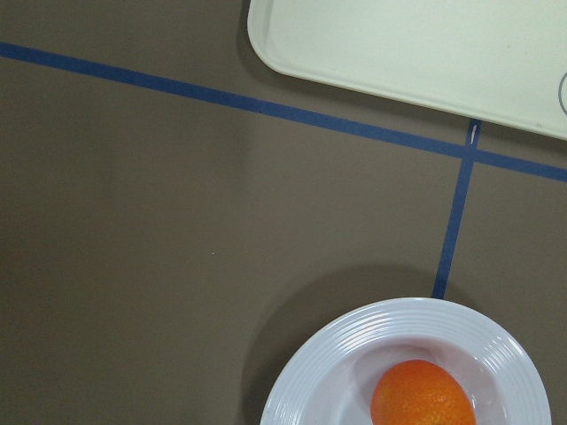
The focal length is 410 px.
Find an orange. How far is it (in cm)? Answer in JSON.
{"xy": [416, 393], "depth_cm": 28.2}
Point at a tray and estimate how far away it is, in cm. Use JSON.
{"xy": [483, 59], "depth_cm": 32.4}
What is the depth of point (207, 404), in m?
0.320
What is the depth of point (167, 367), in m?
0.316
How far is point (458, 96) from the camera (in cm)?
32.3
